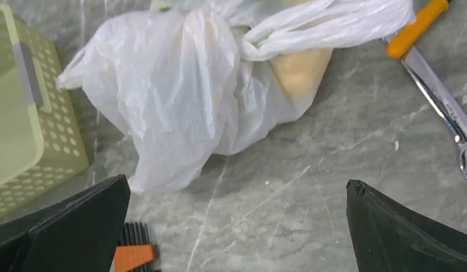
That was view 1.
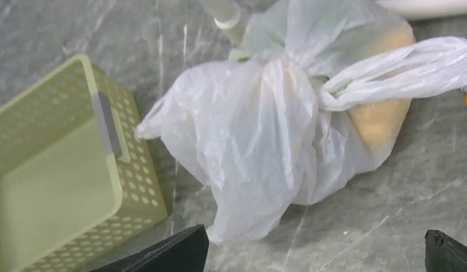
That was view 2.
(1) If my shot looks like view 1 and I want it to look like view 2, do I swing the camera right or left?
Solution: Left
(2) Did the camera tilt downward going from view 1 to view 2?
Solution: No
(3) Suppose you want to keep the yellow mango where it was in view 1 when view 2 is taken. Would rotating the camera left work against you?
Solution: Yes
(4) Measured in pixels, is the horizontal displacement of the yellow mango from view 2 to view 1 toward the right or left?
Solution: Left
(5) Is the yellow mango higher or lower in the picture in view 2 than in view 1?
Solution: Lower
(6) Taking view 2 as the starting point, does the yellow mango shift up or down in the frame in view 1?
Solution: Up
